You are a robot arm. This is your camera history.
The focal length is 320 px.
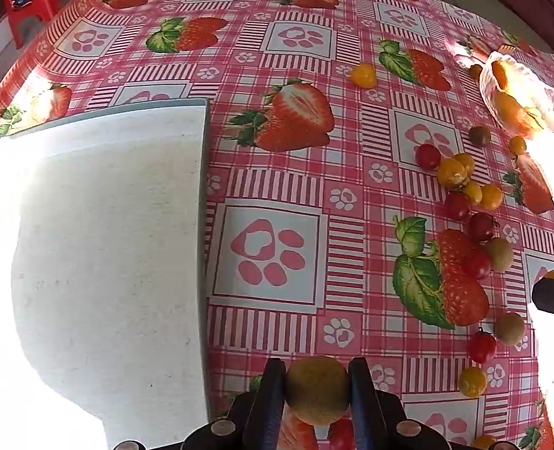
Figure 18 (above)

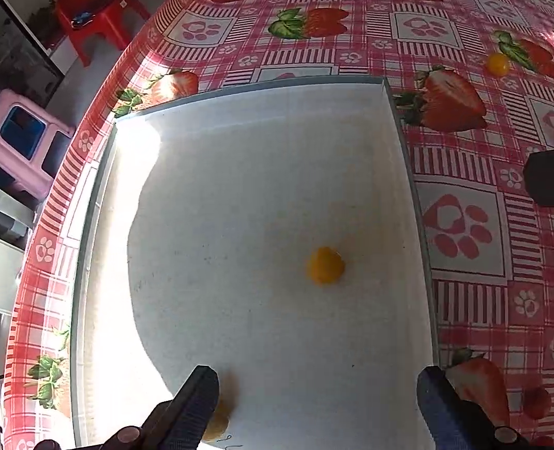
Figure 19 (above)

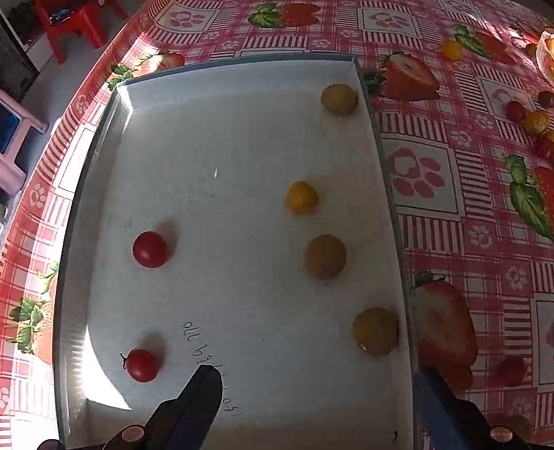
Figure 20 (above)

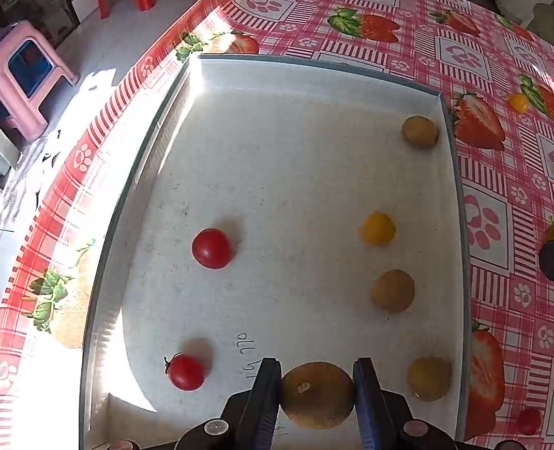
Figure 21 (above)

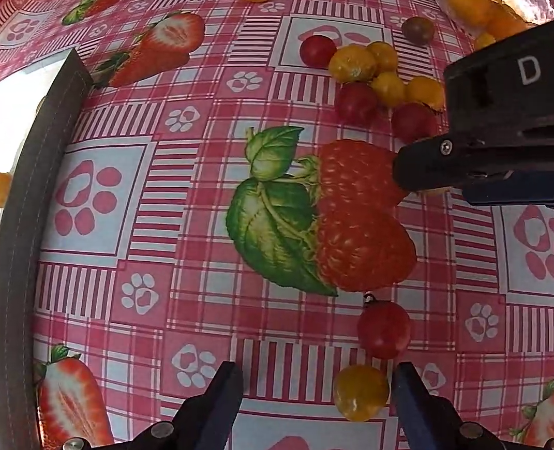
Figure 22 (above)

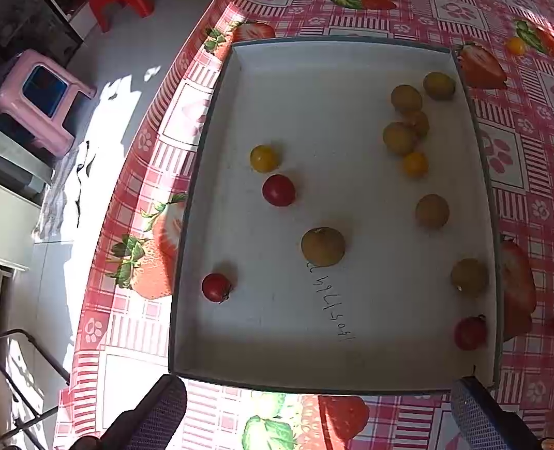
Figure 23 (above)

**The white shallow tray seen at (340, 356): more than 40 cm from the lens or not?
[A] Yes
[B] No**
[B]

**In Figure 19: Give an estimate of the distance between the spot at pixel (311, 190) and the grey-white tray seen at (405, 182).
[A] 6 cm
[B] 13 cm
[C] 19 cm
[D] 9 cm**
[A]

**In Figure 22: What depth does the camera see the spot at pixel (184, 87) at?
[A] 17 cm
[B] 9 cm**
[A]

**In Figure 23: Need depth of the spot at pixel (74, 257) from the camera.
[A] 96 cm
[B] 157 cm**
[A]

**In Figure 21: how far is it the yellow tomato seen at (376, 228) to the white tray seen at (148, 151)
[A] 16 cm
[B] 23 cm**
[A]

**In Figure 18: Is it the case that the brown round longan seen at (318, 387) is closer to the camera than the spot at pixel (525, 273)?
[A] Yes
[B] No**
[A]

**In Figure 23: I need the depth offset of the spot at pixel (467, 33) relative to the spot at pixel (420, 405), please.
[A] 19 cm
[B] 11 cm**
[B]

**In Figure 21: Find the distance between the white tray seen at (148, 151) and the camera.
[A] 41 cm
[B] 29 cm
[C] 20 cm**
[C]

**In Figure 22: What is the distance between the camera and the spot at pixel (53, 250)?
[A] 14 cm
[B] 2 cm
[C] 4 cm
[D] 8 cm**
[A]

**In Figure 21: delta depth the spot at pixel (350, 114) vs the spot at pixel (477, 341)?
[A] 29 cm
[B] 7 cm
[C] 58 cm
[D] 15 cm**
[B]

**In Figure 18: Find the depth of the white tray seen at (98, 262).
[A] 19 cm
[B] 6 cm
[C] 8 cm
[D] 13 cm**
[A]

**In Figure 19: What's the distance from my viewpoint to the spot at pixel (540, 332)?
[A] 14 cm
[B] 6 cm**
[A]

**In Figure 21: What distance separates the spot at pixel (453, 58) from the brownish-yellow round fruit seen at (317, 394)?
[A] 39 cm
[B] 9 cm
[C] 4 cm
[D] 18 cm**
[A]

